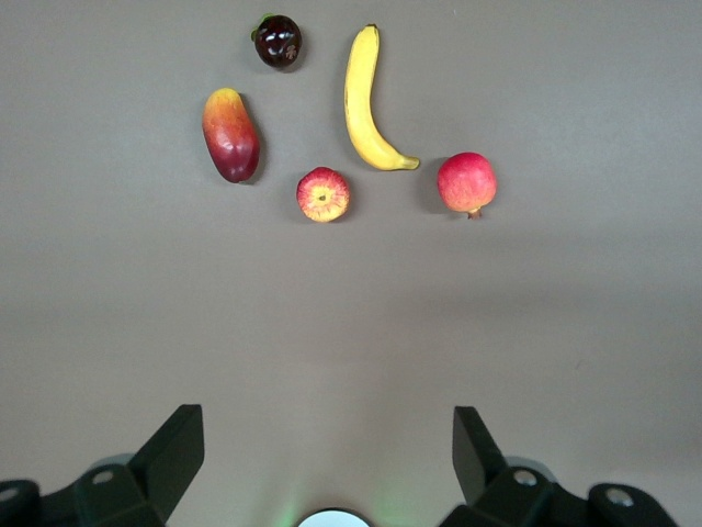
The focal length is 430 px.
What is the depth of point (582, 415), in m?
0.672
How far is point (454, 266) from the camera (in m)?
0.628
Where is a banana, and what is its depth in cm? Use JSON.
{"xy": [371, 145], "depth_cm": 56.0}
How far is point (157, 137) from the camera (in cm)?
60.0
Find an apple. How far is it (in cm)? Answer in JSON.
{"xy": [323, 189], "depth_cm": 55.0}
